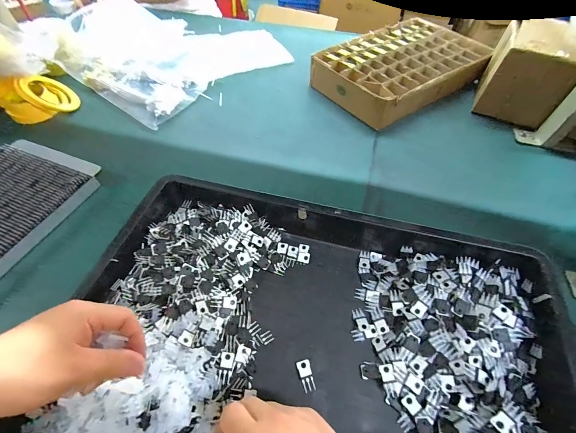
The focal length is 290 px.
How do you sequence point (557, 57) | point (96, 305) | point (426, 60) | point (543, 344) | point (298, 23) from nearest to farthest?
point (96, 305), point (543, 344), point (557, 57), point (426, 60), point (298, 23)

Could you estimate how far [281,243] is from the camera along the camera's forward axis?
45.3cm

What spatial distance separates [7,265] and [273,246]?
0.40 metres

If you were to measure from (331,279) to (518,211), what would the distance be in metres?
0.42

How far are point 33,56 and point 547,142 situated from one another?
3.729ft

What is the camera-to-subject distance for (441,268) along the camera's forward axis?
1.267ft

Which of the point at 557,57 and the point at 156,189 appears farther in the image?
the point at 557,57

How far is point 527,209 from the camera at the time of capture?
559 mm

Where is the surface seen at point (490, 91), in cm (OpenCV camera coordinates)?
(46.5, -28.7, 65.9)

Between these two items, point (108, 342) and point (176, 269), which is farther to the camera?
point (176, 269)

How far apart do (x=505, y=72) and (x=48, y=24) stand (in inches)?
44.05

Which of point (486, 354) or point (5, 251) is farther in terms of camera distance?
point (5, 251)

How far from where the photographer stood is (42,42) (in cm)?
65.2

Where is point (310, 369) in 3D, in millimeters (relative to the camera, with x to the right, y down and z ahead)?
(28, 188, 352)

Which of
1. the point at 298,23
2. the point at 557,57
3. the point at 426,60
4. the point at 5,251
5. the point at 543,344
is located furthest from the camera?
the point at 298,23

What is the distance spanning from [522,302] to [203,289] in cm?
39.7

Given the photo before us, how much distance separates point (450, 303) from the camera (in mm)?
363

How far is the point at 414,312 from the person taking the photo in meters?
0.37

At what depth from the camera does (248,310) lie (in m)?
0.39

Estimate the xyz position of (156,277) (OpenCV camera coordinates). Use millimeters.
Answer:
(-174, 80, 378)

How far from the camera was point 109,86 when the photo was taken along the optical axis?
2.362 ft

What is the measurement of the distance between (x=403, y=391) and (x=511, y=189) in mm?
491

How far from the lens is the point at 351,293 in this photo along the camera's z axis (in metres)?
0.41
